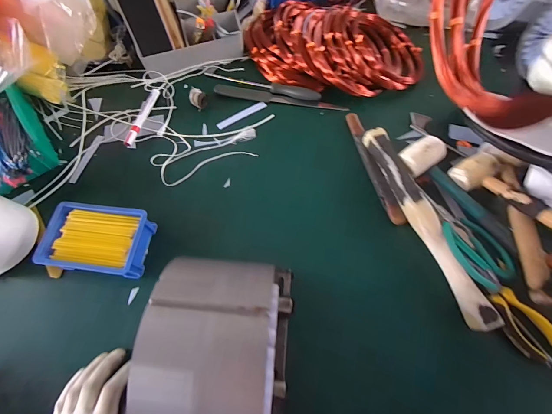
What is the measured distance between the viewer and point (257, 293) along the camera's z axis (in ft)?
0.768

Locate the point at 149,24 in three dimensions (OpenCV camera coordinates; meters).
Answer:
(-0.250, -0.361, 0.517)

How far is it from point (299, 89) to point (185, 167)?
0.913 feet

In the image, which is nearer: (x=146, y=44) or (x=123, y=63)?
(x=146, y=44)

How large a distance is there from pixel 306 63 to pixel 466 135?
1.086 ft

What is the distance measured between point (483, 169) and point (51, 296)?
71.0 centimetres

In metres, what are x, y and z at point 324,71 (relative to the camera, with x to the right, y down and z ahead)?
(0.096, -0.273, 0.549)

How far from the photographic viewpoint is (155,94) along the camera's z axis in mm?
556

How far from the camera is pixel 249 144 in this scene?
51.9 cm

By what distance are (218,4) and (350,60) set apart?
30.6 cm

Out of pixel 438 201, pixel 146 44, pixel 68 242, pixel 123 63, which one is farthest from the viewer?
pixel 123 63

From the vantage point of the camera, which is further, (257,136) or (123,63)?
(123,63)

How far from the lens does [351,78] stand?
22.67 inches

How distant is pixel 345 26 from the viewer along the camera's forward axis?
22.78 inches

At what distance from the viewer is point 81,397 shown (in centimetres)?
32.0

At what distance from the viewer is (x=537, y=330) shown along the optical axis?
15.14 inches

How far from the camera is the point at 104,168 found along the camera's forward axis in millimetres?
504

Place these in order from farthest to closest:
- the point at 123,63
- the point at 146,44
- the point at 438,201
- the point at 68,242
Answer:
the point at 123,63 > the point at 146,44 > the point at 438,201 > the point at 68,242

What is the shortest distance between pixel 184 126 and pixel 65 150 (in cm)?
23.4

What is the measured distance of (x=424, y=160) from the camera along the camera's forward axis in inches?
18.18

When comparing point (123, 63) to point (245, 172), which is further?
point (123, 63)

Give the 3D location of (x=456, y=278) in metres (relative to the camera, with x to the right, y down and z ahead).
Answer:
(0.247, 0.098, 0.398)

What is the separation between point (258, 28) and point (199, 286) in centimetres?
59.0
